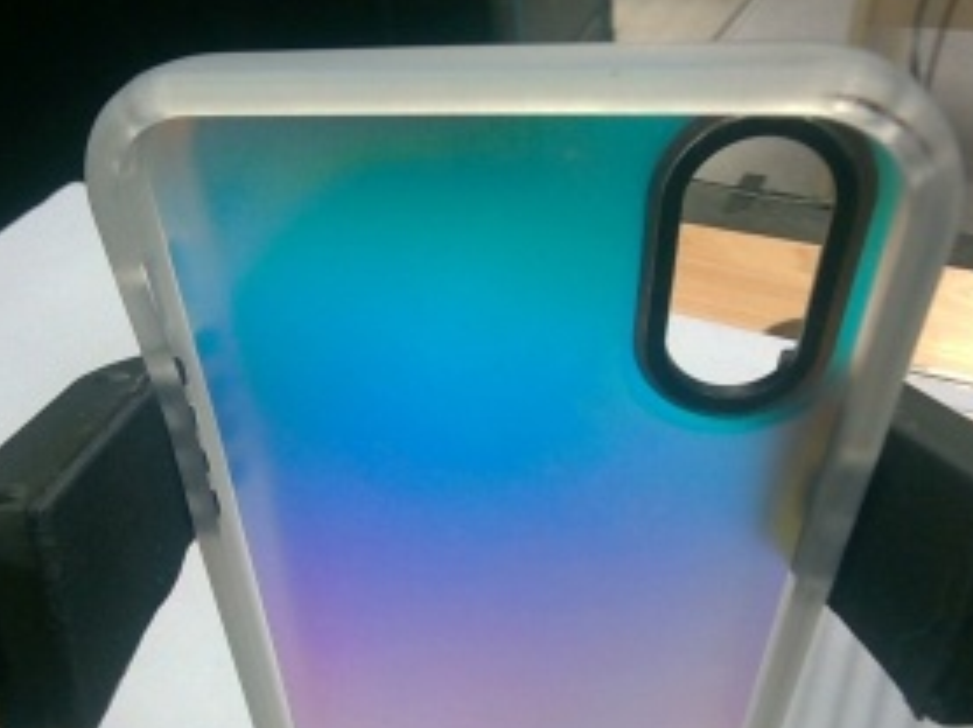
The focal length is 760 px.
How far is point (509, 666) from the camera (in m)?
0.103
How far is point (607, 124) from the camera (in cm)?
6.4
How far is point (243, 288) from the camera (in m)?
0.077
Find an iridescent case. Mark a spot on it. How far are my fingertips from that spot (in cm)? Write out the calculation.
Where the fingertips would meet: at (481, 471), depth ≈ 11.2 cm
Iridescent case: at (512, 526), depth ≈ 9.0 cm
Forward = object depth - fingertip depth = 9.0 - 11.2 = -2.2 cm
Right of the fingertips ≈ 0.2 cm
Down from the fingertips ≈ 0.5 cm
Straight-line distance = √(forward² + right² + down²) = √((-2.2)² + 0.2² + 0.5²) = 2.3 cm
